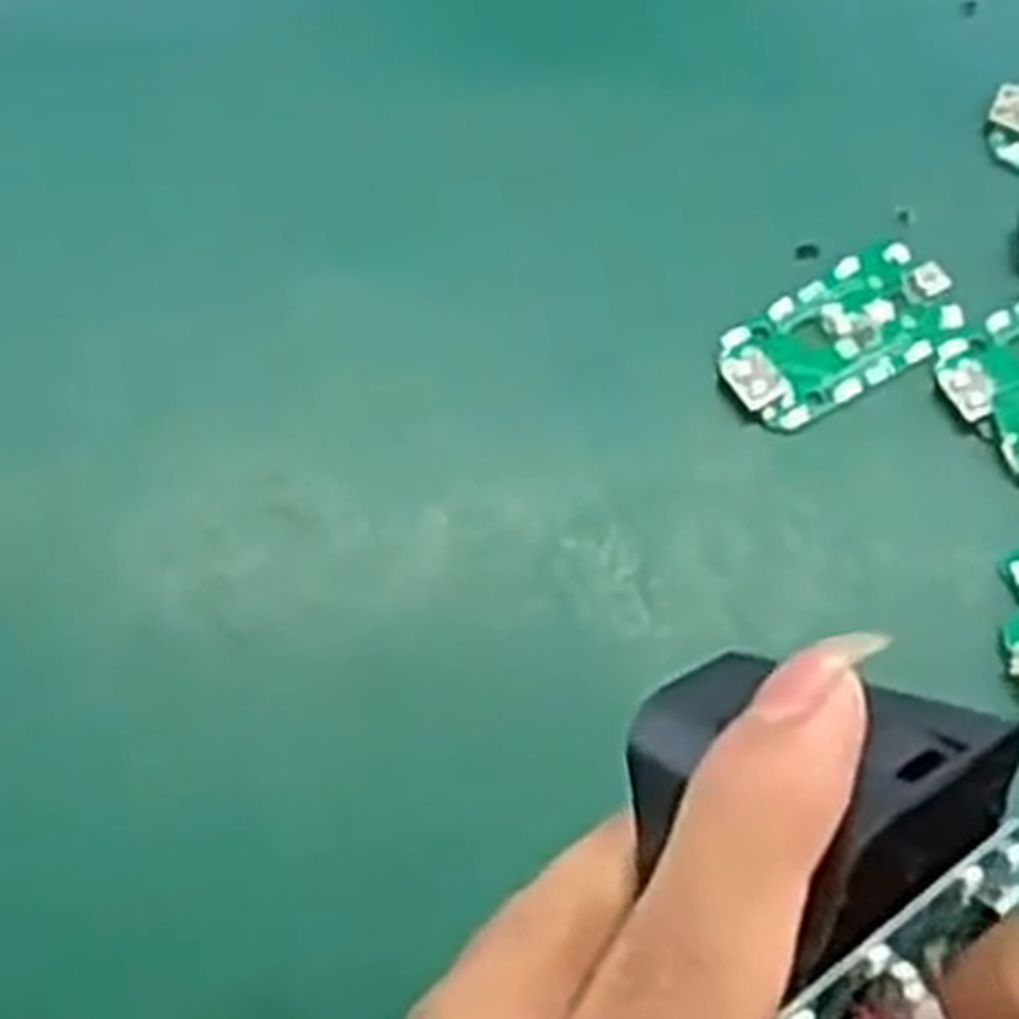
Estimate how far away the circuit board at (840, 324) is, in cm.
41.5
